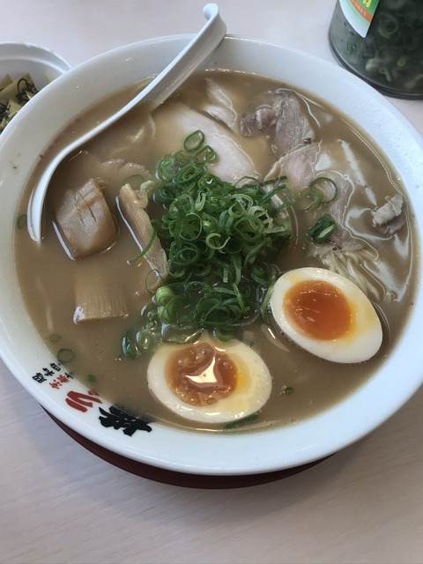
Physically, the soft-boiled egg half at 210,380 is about 5.2 centimeters in length.
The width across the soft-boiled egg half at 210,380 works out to 3.5 centimeters.
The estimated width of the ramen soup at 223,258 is 18.0 centimeters.
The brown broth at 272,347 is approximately 17.9 centimeters in width.
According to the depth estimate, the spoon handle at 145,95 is 38.2 centimeters from the camera.
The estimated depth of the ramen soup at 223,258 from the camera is 33.8 centimeters.
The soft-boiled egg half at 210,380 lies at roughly 31.2 centimeters from the camera.
